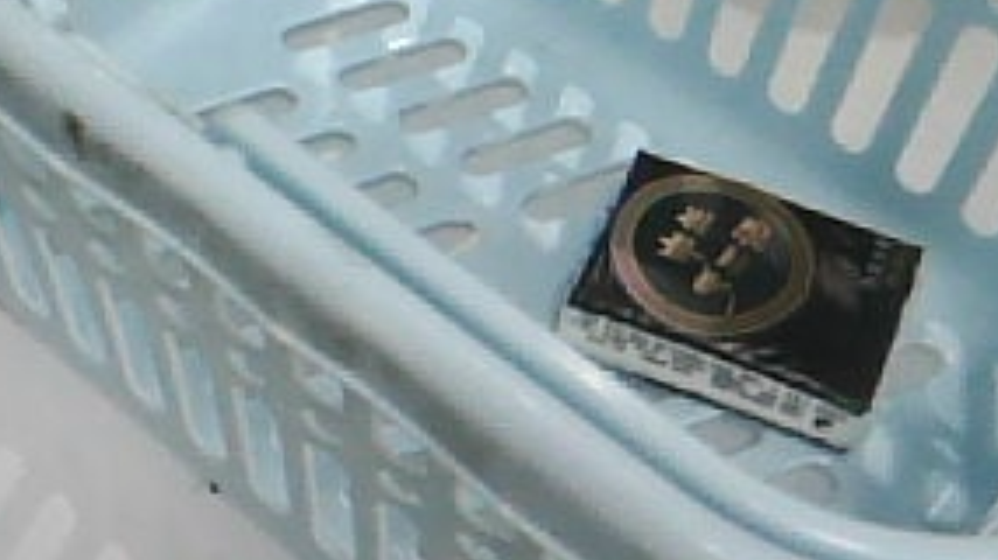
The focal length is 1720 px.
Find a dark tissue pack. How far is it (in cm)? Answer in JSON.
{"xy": [730, 292], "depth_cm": 40.6}
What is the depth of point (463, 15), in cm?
48.9
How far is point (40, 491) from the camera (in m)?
0.41
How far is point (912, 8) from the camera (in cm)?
40.8
